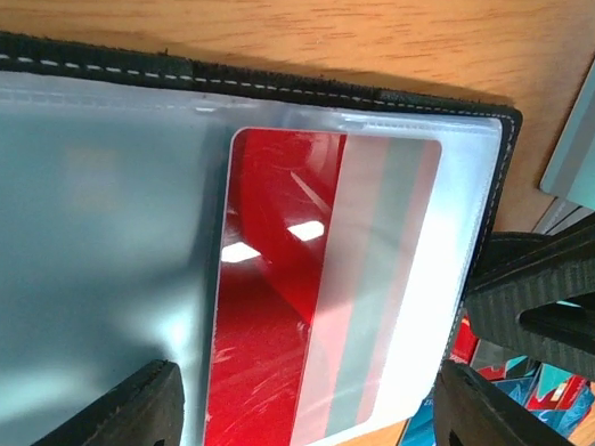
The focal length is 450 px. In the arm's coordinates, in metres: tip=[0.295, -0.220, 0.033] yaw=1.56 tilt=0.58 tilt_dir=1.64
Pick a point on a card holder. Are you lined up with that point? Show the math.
Card holder: pixel (122, 185)
Spot straight below the gripper: (273, 346)
Error right in the picture ≈ -0.027 m
Error up in the picture ≈ 0.045 m
Picture right, in the arm's axes = (cos(yaw), sin(yaw)) = (cos(1.56), sin(1.56)) = (0.011, 1.000)
Picture up, in the arm's axes = (-sin(yaw), cos(yaw)) = (-1.000, 0.011)
Move = error right × picture right + error up × picture up = -0.027 × (0.011, 1.000) + 0.045 × (-1.000, 0.011) = (-0.045, -0.027) m
Target = tip + move = (0.295, -0.220) + (-0.045, -0.027) = (0.250, -0.247) m
Distance to move = √((-0.045)² + (-0.027)²) = 0.052 m
Lined up (within 0.02 m)? 0.052 ≥ 0.02, so no
